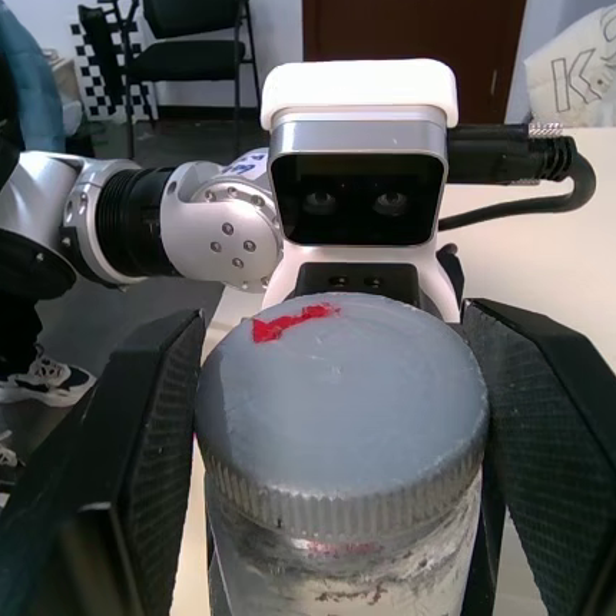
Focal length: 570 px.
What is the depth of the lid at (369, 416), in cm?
8.4
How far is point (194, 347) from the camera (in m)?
0.09
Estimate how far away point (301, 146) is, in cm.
13.8
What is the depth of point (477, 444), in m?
0.08
